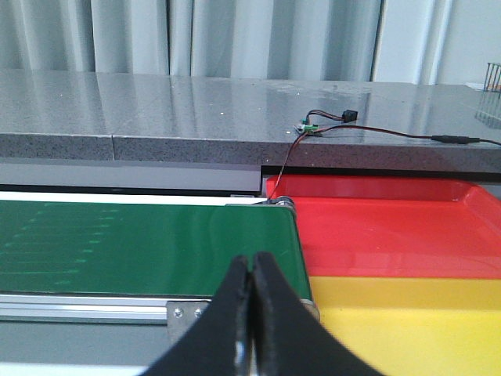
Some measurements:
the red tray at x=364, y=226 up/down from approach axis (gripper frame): down 17 cm
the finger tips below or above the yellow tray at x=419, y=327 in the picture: above
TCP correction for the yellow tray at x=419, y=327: right 15 cm, down 18 cm
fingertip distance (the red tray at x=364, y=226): 44 cm
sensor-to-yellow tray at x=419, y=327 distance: 36 cm
